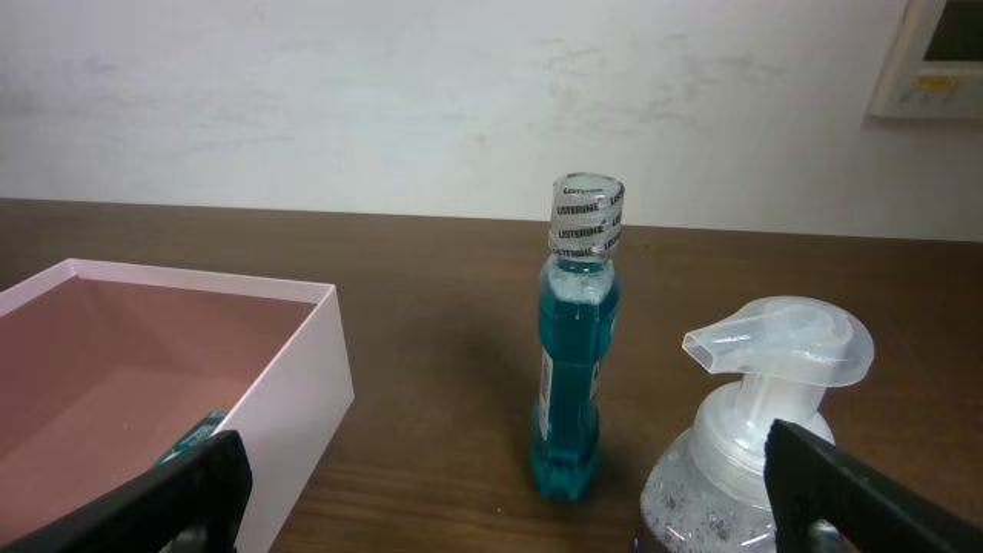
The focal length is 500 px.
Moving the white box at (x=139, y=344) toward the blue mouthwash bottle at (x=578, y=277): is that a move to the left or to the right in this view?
Right
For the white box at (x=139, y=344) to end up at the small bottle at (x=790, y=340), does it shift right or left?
Right
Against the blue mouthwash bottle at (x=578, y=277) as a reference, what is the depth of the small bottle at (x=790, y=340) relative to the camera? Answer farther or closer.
Closer
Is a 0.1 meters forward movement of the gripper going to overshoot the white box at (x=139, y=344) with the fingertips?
No
